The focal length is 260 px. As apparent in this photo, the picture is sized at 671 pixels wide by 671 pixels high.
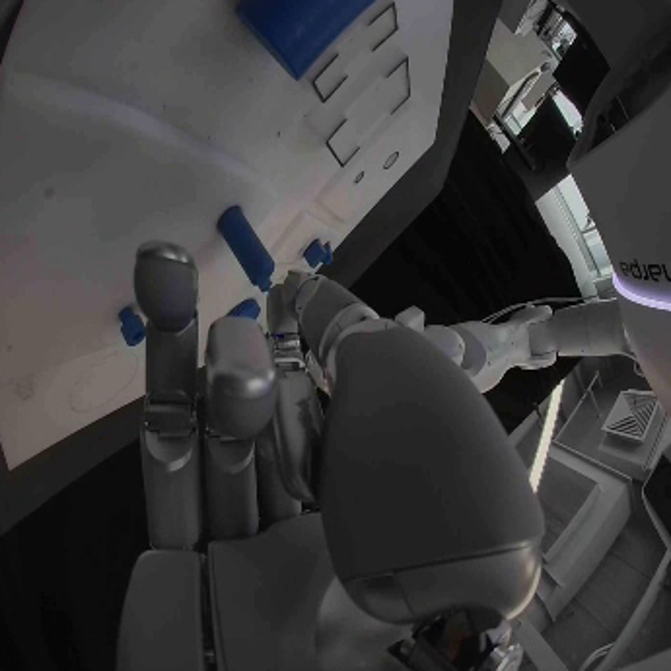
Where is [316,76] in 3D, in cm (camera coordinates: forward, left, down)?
(10.8, 1.0, -10.4)

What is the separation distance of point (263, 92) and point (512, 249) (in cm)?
146.8

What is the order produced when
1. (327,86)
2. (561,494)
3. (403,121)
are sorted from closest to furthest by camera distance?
(327,86)
(403,121)
(561,494)

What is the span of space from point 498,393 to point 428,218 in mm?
919

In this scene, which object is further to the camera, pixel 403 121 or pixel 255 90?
pixel 403 121

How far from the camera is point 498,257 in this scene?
1190 mm

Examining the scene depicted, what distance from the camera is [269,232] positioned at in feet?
0.69

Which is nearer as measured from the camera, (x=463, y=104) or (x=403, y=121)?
(x=403, y=121)

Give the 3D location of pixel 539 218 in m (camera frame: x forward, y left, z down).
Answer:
(1.120, -1.108, -0.531)

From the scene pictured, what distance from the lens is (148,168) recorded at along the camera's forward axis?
78mm

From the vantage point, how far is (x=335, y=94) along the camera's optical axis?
0.393 ft

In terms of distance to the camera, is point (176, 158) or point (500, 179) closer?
point (176, 158)

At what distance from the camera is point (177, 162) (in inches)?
3.44

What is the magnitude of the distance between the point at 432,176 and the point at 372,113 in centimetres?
40.5

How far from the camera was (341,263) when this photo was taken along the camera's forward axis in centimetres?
49.5

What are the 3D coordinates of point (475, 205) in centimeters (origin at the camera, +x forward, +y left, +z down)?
(119.4, -72.6, -55.6)

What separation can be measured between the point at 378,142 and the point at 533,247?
1.42 meters

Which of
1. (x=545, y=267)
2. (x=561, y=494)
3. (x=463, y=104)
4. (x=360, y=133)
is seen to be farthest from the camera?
(x=561, y=494)

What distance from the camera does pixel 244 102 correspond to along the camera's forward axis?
0.10 meters

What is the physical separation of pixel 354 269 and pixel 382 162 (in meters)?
0.39

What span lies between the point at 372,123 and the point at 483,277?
129.7 cm

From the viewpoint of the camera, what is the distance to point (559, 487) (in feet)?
5.93

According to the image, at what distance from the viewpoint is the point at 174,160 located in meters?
0.09
